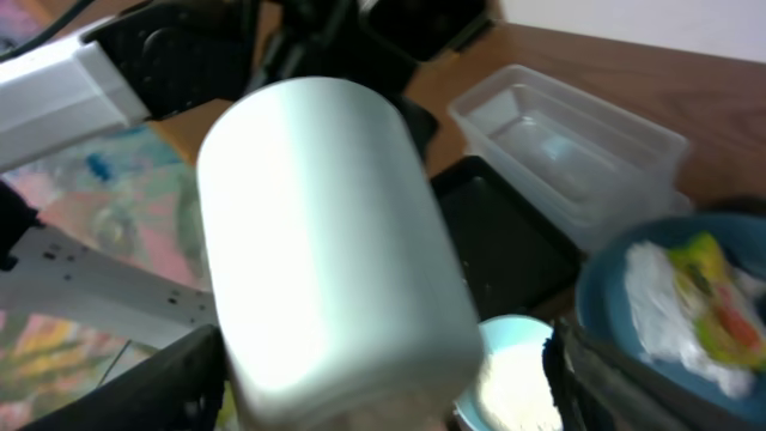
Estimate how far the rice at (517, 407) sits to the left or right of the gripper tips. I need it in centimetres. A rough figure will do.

13 centimetres right

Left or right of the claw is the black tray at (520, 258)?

right

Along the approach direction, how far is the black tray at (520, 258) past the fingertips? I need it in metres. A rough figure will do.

0.35 metres

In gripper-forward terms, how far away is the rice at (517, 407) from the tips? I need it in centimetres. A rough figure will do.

19 centimetres

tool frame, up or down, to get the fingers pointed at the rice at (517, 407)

down

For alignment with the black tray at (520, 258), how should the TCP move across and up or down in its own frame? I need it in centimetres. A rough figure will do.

17 centimetres right and 18 centimetres down

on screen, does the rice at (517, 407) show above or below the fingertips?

below

